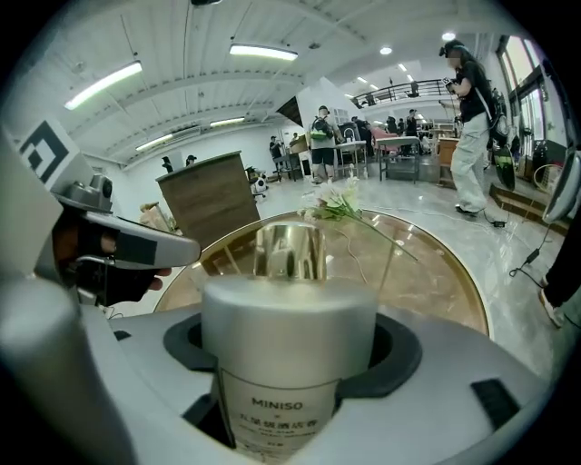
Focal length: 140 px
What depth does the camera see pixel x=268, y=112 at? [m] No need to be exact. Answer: 4.05 metres
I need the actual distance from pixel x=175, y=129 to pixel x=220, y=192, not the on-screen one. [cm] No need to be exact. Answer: 511 centimetres
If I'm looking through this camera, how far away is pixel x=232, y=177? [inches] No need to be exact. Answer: 29 inches
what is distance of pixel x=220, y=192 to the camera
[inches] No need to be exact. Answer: 28 inches
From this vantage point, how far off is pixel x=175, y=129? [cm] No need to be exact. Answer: 311 centimetres
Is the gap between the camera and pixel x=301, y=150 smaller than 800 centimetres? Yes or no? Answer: Yes
